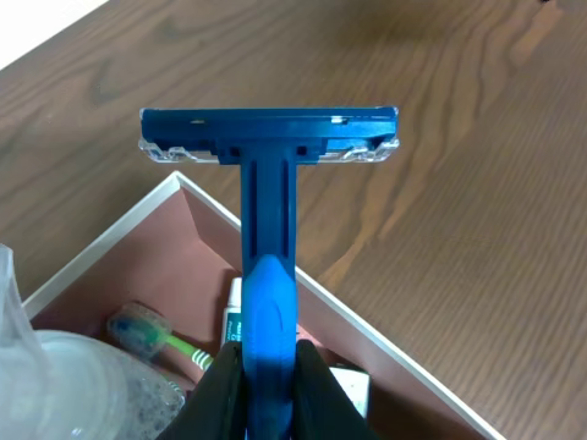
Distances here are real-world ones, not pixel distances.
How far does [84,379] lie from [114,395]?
1.3cm

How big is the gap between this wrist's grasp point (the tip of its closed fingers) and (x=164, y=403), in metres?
0.073

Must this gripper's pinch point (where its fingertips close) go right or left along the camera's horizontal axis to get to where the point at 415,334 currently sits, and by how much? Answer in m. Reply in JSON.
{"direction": "right", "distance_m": 0.088}

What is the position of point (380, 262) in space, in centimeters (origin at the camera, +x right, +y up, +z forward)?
(6.1, -3.0, 28.5)

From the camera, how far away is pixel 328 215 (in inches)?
11.69

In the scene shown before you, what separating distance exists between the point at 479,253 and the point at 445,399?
15.5 centimetres

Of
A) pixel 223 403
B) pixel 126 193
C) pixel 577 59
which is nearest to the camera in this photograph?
pixel 223 403

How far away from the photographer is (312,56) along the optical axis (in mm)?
364

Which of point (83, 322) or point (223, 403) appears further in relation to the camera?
point (83, 322)

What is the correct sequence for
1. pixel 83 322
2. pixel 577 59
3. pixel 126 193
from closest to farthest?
pixel 83 322 → pixel 126 193 → pixel 577 59

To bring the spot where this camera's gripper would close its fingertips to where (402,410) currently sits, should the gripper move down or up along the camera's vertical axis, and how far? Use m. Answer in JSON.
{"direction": "down", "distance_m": 0.075}

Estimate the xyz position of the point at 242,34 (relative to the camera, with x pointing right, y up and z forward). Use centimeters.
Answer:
(-4.8, 17.4, 37.0)

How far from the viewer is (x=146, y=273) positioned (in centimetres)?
24.4

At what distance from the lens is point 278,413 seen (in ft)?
0.268

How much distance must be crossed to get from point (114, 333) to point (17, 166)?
0.169m

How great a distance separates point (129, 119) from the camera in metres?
0.320

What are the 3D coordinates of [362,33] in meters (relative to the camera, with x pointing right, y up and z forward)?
(0.064, 0.176, 0.380)

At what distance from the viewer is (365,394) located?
217mm

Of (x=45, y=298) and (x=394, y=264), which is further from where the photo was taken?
(x=394, y=264)

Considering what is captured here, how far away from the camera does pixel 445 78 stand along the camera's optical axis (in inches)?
14.28

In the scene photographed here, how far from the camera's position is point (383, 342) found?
0.170 meters

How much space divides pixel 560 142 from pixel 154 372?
0.354 meters

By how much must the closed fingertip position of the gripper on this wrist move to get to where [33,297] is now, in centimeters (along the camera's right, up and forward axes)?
(-11.1, -0.2, 7.7)

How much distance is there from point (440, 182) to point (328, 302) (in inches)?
7.13

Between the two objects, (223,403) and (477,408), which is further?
(477,408)

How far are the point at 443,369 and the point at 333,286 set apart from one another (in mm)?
85

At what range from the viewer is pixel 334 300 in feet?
0.578
